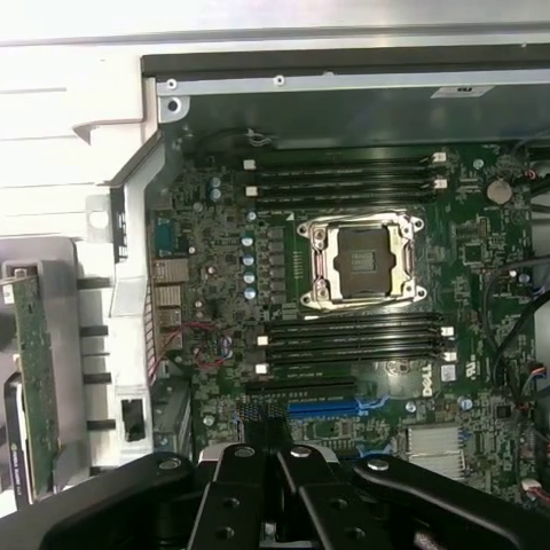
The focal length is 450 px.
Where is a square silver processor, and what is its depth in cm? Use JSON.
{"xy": [362, 254], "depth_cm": 36.0}
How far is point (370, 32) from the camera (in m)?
0.370
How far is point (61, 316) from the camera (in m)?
0.369
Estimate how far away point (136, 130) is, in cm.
20.9
